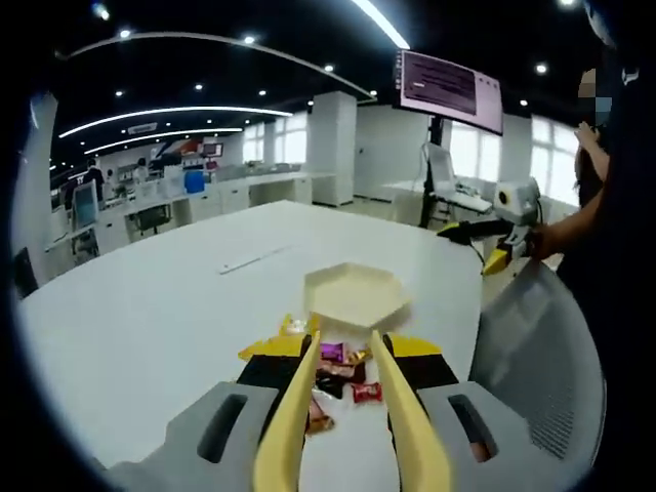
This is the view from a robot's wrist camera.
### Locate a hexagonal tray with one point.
(354, 292)

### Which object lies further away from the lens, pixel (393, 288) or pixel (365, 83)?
pixel (365, 83)

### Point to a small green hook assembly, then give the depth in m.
not in frame

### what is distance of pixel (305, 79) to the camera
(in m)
3.53 m

